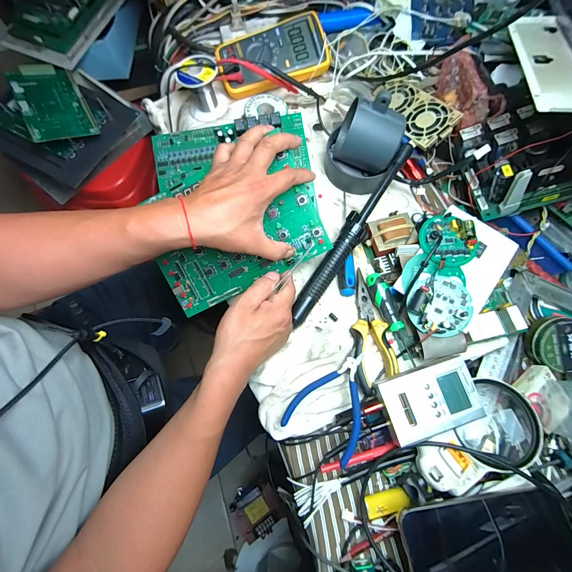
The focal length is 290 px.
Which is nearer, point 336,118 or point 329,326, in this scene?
point 329,326

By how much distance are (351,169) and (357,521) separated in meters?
0.45

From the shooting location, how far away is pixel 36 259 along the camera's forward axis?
0.27m

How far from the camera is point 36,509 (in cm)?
25.0

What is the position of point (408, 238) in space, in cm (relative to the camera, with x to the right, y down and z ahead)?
(16.2, -6.2, 38.7)

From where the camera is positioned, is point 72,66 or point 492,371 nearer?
point 492,371

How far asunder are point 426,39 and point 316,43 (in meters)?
0.17

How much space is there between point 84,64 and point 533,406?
1.06m

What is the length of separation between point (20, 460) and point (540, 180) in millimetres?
613

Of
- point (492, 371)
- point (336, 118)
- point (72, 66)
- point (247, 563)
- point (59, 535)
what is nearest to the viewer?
point (59, 535)

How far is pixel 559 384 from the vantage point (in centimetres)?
34.6

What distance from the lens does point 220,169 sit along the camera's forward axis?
328mm

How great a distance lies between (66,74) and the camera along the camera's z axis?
63.7cm

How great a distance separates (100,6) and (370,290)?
2.885 ft

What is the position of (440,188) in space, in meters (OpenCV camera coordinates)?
(0.245, -0.154, 0.462)

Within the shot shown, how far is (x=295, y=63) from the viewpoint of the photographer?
478 mm

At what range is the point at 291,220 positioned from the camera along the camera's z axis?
0.37m

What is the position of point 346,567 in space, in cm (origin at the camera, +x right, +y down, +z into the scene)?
(6.5, 30.4, 31.6)

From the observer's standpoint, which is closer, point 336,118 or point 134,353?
point 134,353

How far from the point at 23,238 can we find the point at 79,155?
476mm

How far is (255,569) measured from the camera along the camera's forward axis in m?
0.81

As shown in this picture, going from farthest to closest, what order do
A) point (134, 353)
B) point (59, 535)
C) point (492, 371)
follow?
point (134, 353)
point (492, 371)
point (59, 535)

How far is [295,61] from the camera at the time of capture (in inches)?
18.78
